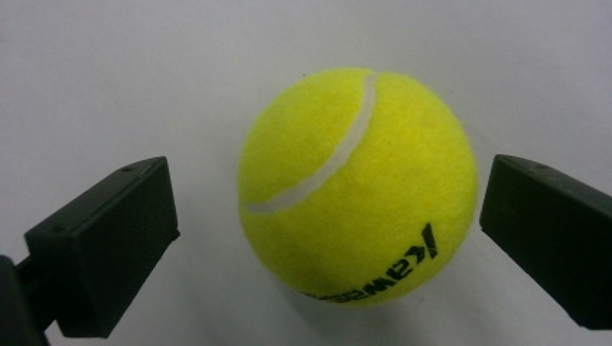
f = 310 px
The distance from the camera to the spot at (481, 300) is 123 mm.
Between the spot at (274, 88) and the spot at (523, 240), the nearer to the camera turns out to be the spot at (523, 240).
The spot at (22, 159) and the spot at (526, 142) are 210 mm apart.
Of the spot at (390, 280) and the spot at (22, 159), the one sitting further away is the spot at (22, 159).
